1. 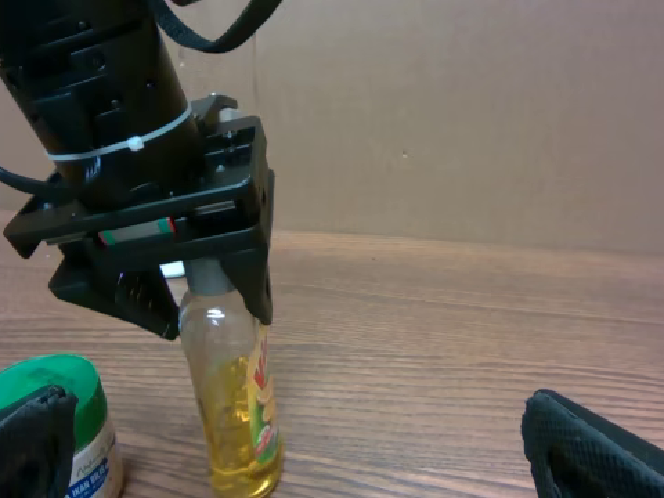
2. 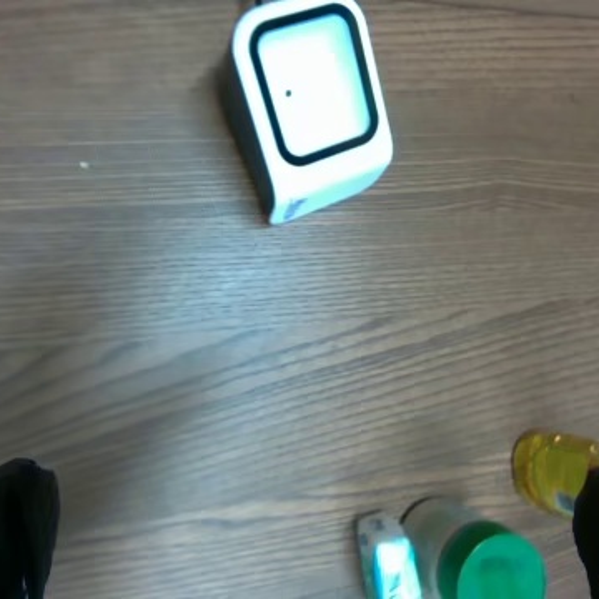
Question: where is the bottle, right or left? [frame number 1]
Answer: left

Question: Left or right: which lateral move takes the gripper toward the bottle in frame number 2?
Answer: right

